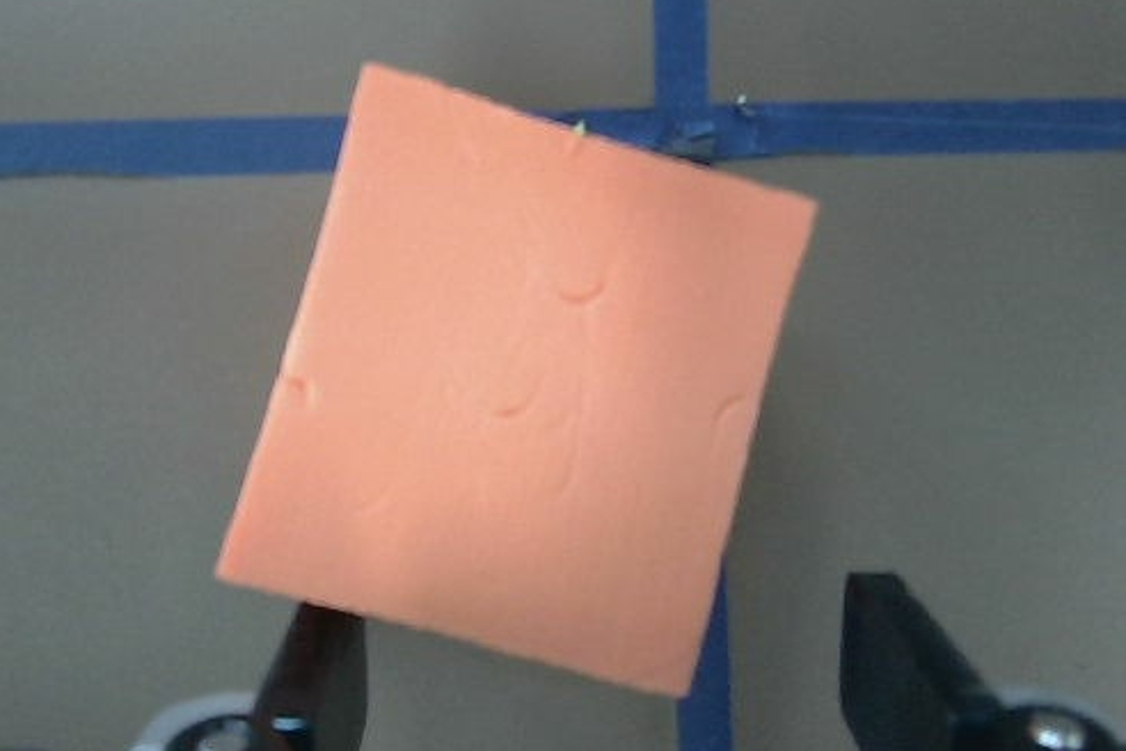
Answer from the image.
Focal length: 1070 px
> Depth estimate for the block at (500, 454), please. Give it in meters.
0.130
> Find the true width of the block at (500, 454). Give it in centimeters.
5.7
